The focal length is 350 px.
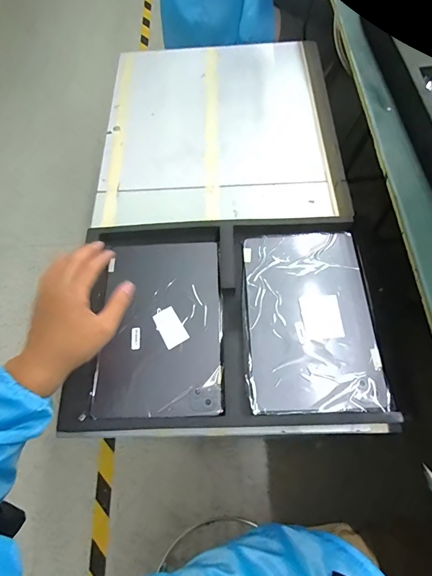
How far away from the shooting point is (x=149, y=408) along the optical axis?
43.8 cm

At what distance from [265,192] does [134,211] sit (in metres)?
0.23

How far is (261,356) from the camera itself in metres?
0.46

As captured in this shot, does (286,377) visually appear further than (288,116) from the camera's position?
No

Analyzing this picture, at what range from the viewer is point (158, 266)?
20.75 inches

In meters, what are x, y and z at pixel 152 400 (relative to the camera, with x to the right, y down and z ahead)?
(-0.081, 0.143, 0.443)

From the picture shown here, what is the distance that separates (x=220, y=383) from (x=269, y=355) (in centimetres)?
7.5

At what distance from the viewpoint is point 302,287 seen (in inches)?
19.61

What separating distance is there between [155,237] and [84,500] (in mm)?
780

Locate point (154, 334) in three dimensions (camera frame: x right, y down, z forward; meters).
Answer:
(-0.085, 0.064, 0.480)

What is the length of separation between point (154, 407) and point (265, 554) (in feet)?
0.79

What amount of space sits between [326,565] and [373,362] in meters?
0.26

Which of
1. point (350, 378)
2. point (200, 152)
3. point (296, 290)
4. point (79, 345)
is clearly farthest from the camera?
point (200, 152)

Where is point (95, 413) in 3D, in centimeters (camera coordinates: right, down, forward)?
(-15.3, 15.8, 44.0)

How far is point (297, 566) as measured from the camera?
1.423 ft

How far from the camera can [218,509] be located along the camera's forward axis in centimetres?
90.3

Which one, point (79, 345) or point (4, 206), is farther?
point (4, 206)

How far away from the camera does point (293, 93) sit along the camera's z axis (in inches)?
27.24

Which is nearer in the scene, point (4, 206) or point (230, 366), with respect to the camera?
point (230, 366)

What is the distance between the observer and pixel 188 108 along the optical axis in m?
0.68

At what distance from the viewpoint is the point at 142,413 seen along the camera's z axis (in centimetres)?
43.6

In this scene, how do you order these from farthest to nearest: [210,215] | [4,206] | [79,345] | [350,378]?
[4,206], [210,215], [350,378], [79,345]

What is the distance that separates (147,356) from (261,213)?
0.954ft
